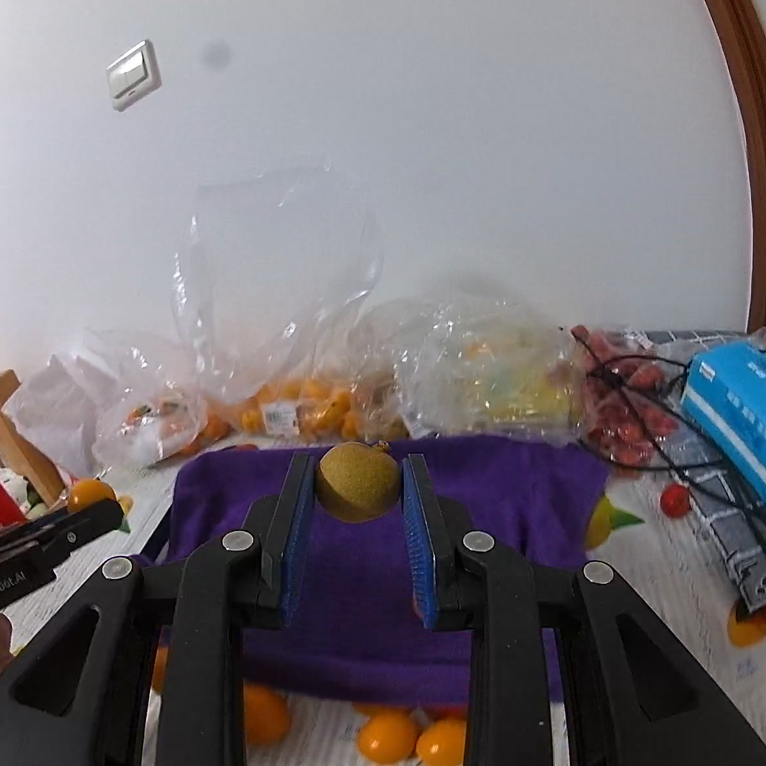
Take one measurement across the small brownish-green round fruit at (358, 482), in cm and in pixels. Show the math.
Physical size: about 2.4 cm
Opposite edges: (358, 442), (358, 523)
Size in pixels = 523 - 442 = 81 px
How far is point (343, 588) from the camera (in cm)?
26.1
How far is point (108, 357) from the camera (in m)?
0.38
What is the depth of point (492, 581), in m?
0.06
